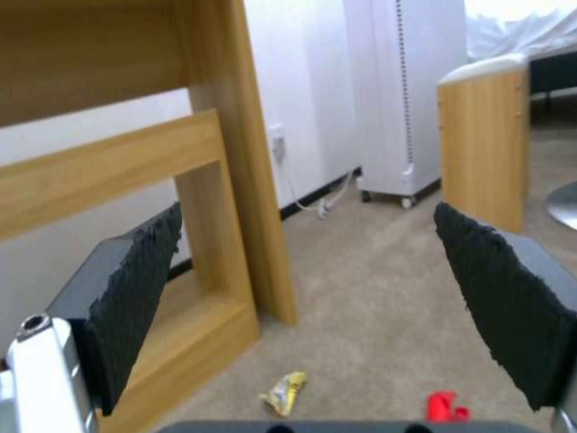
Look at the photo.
[request] Find the distance between the red packet at column 445, row 406 and the crumpled yellow wrapper at column 285, row 392. Answer in a sentence.
[reply] My estimate is 12.0 inches.
[request] Need depth of the crumpled yellow wrapper at column 285, row 392 from the camera. Answer in a sentence.
[reply] It's 26.5 inches away.
[request] Checking: how far is the red packet at column 445, row 406 from my camera right now? Tell me briefly.
[reply] Estimated at 21.5 inches.
[request] what depth is the spot at pixel column 461, row 24 at
Tell me briefly.
[reply] 56.9 inches or so.
